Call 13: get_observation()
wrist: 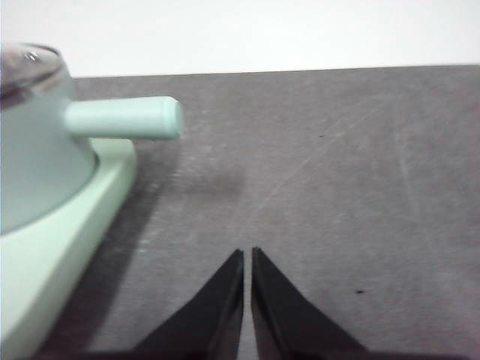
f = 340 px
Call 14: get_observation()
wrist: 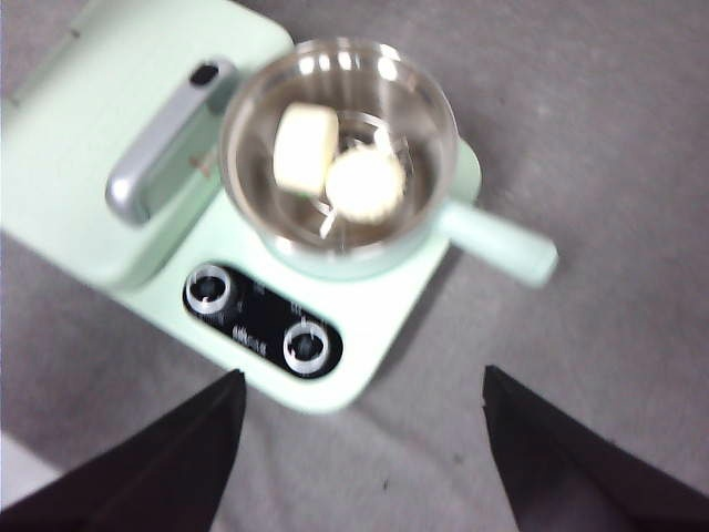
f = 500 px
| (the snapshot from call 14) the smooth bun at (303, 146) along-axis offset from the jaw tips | 23.8 centimetres. |
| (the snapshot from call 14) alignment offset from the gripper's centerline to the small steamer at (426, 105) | Right by 3.9 centimetres; up by 5.1 centimetres. |
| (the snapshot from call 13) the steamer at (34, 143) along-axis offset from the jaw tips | 11.6 centimetres. |
